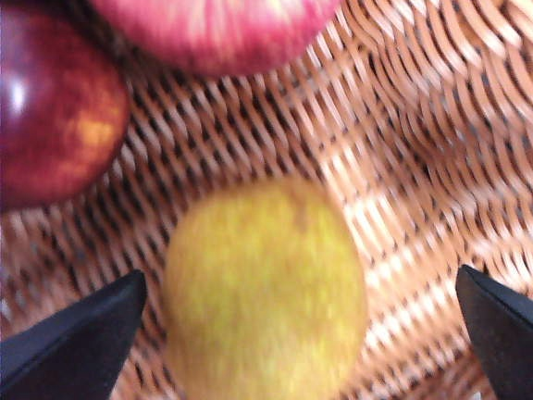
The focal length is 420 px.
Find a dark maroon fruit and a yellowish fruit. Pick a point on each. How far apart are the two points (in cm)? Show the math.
Dark maroon fruit: at (51, 113), depth ~ 10.2 cm
Yellowish fruit: at (266, 290), depth ~ 11.0 cm
Offset across the image ~ 6.8 cm
Depth offset = 11.0 - 10.2 = 0.8 cm
Total distance = sqrt(offset across the image**2 + depth offset**2) = sqrt(6.8**2 + 0.8**2) = 6.8 cm
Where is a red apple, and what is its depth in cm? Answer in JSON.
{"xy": [214, 3], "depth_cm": 8.4}
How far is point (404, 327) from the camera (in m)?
0.163
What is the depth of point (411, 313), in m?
0.163
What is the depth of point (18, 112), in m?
0.095
